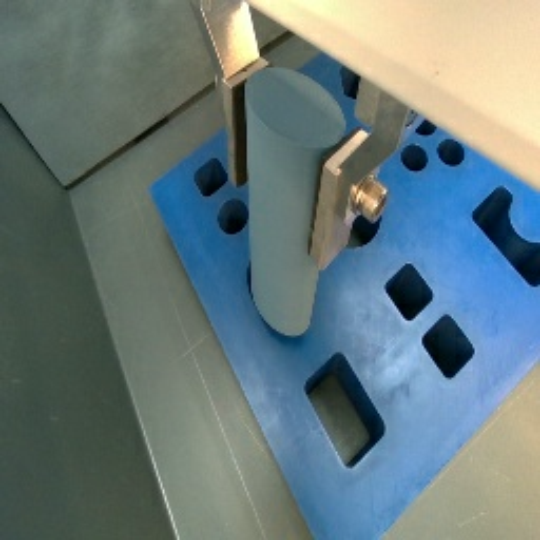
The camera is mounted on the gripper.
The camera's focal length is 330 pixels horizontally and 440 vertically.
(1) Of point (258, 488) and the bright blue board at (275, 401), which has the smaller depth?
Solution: Should be the bright blue board at (275, 401).
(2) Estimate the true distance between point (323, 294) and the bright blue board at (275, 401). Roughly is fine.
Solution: Roughly 2 inches.
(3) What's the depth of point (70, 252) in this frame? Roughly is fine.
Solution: Looks like 11 inches.
